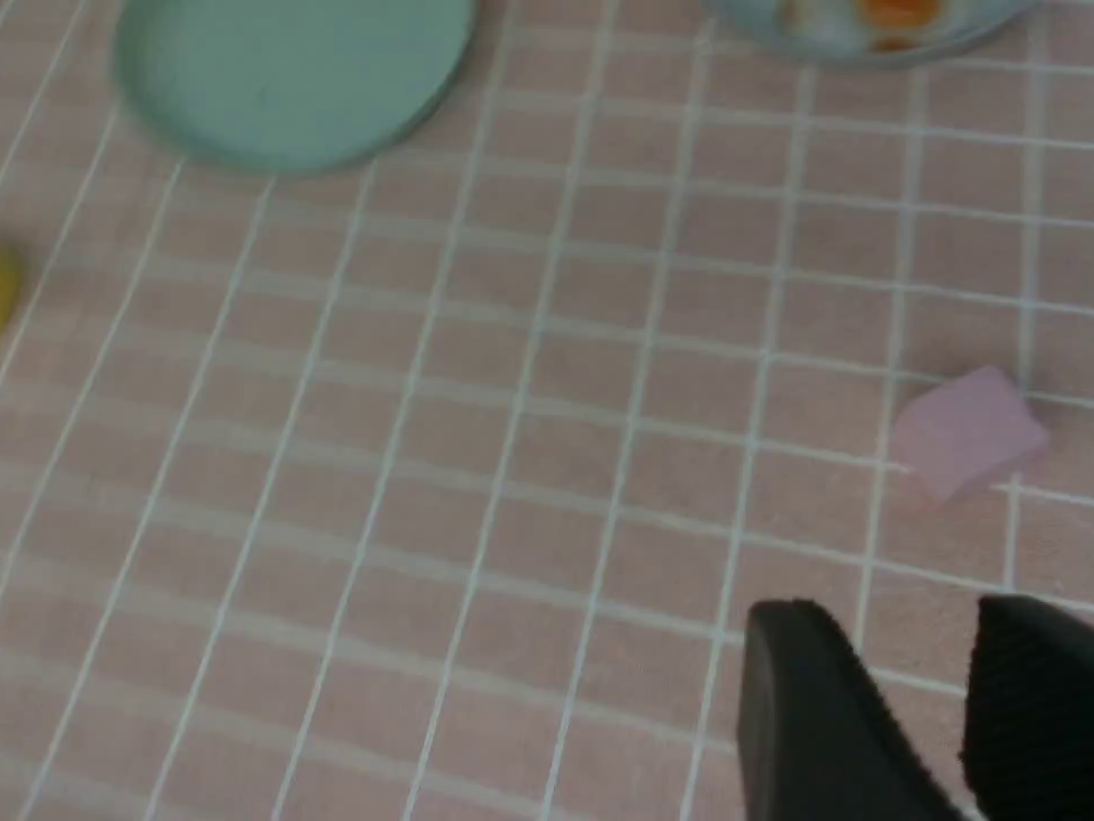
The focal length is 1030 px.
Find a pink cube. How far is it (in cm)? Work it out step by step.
Position in the image: (970, 437)
Opposite edges: (941, 385), (990, 482)
Apparent size = √((990 − 941)² + (482 − 385)²) = 109 px
True size ≈ 3.8 cm
Distance from the camera = focal length × true size ÷ apparent size = 1030 × 3.8 ÷ 109 = 35.9 cm
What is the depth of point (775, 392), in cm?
41.8
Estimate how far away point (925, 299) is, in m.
0.422
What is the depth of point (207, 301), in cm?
47.9
